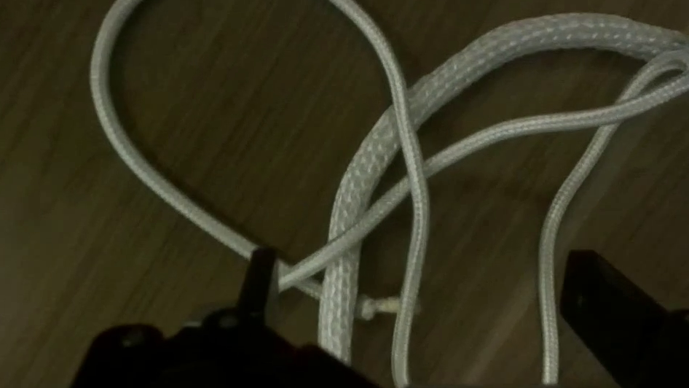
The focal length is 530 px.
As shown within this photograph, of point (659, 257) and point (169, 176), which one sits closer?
point (169, 176)

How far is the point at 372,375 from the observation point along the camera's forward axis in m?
0.231

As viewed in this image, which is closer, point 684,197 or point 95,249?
point 95,249

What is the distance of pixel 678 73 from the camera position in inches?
9.26

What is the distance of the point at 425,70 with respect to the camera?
0.218 meters

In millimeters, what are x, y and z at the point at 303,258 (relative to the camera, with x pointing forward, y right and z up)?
(218, -17, -26)

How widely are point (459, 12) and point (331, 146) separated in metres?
0.075

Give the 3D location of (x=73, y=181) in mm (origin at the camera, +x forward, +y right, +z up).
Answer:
(201, -104, 5)

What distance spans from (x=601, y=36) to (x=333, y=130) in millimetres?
114

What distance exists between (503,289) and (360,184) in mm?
83

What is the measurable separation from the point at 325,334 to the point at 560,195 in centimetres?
11.4

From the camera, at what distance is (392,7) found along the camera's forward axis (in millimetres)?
213

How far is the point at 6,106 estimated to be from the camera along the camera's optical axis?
0.193m

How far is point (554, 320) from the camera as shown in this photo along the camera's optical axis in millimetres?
240

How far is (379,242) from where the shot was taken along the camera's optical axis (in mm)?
222

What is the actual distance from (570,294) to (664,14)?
0.490ft

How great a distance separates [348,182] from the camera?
20.8 cm

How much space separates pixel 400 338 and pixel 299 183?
77mm

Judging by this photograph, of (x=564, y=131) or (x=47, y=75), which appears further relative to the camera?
(x=564, y=131)

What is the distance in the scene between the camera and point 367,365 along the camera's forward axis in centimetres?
23.0

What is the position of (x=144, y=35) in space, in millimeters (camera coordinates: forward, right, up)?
(197, -75, 59)
